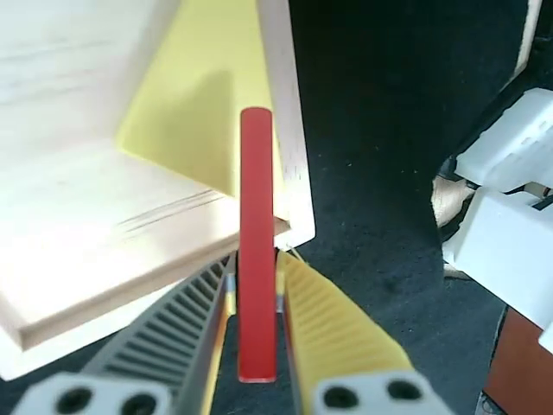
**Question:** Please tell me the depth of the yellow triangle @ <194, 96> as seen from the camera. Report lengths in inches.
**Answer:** It's about 5.0 inches away.

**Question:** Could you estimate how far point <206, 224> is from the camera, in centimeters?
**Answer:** Estimated at 14.8 centimeters.

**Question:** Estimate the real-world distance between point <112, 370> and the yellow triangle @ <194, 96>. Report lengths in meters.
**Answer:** Approximately 0.083 meters.

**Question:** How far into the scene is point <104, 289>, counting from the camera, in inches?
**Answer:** I'd estimate 5.7 inches.

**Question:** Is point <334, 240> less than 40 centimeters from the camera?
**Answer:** yes

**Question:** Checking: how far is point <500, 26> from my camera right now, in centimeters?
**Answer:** It's about 16.9 centimeters away.

